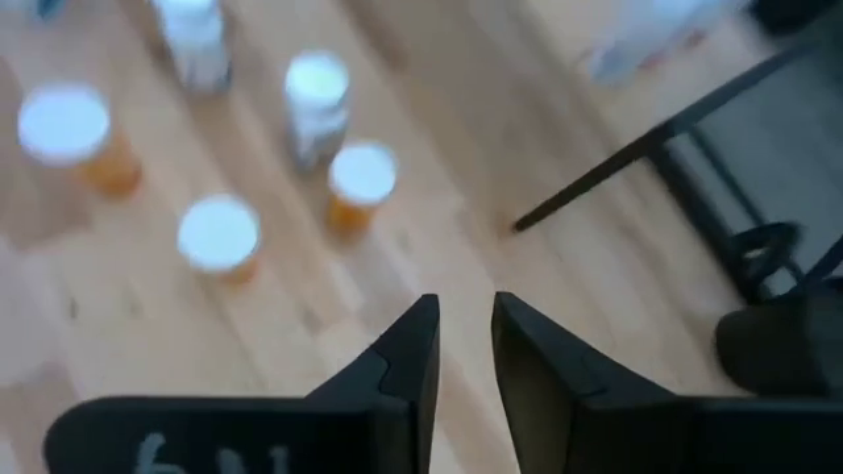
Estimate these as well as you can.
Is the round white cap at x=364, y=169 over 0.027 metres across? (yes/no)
yes

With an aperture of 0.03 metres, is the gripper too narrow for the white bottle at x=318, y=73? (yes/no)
yes

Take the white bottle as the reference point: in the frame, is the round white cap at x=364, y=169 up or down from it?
down

